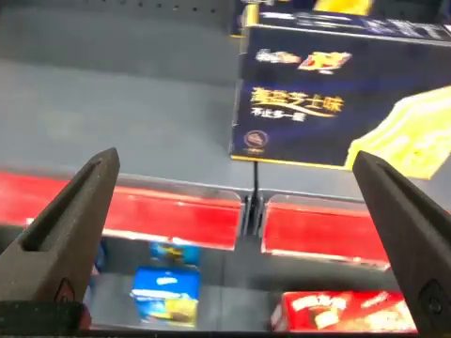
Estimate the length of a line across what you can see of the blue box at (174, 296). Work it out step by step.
Real size: about 9.6 cm
Opposite edges: (132, 292), (197, 299)
Size in pixels = sqrt((197 - 132)^2 + (299 - 292)^2) = 65 px
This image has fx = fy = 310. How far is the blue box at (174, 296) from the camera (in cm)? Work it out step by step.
Distance from the camera = focal length * real size / size in pixels = 310 * 9.6 / 65 = 45.8 cm
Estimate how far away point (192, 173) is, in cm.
23.6
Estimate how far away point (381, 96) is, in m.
0.197
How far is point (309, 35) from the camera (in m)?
0.175
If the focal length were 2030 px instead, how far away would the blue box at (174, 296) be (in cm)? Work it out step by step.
Distance from the camera = focal length * real size / size in pixels = 2030 * 9.6 / 65 = 299.8 cm
